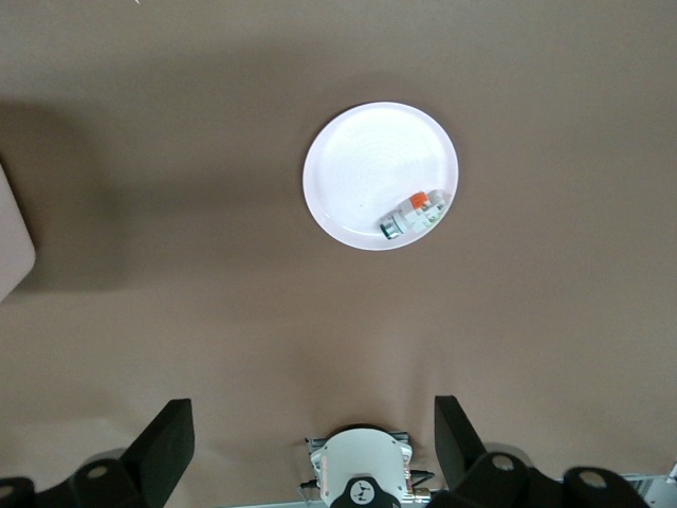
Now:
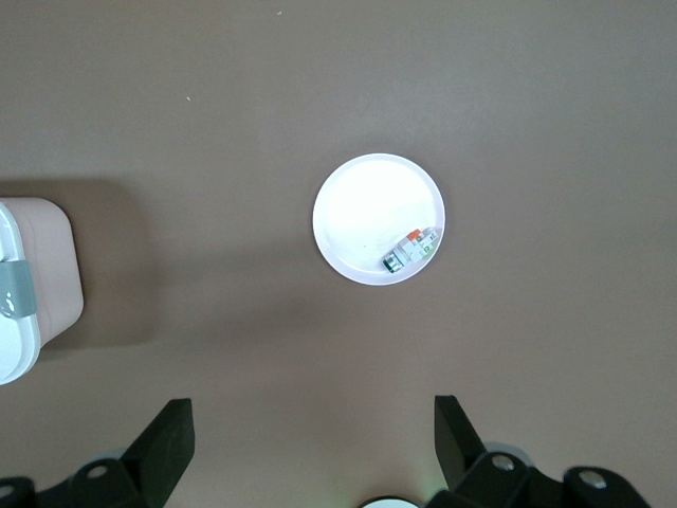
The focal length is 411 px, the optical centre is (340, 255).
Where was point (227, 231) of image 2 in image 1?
[200, 178]
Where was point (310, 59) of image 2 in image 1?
out of view
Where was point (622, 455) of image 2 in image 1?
[578, 399]
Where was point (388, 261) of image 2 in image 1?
[386, 227]
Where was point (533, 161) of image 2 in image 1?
[571, 121]
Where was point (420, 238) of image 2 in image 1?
[426, 207]
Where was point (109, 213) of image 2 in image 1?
[48, 148]
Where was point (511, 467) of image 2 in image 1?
on the gripper
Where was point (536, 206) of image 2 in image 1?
[561, 174]
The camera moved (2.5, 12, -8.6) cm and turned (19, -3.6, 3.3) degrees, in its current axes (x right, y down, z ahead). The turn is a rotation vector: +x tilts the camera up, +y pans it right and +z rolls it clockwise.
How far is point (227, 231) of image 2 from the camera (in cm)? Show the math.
Same point in image 1: (200, 178)
Lens distortion: small
With the camera's turn undone = (200, 178) rotated by (-19, 3.6, -3.3) degrees = (229, 323)
Parallax in y = 323 − 231 = 92 px
Pixels from centre = 323 − 255 = 68 px
Depth = (focal length × move down − pixels from centre × move ahead) ÷ parallax = (411 × 12 − 68 × (-8.6)) ÷ 92 = (4932 − (-584.8)) ÷ 92 = 5516.8 ÷ 92 = 60.0 cm
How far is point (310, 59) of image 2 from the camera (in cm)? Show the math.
Same point in image 1: out of view, so can't triangulate
Depth by eye ≈ 54.9 cm
